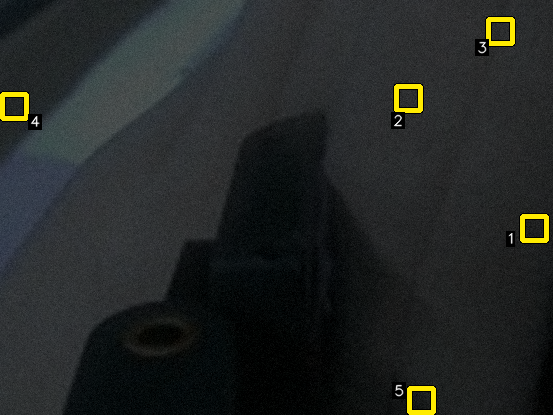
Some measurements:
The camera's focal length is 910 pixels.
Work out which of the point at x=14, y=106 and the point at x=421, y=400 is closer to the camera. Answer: The point at x=421, y=400
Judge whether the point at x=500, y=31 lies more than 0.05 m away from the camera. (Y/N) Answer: Y
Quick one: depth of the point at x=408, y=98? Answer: Roughly 0.089 m
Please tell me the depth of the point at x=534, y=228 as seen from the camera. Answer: Roughly 0.084 m
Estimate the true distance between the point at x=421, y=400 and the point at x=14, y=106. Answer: Roughly 0.272 m
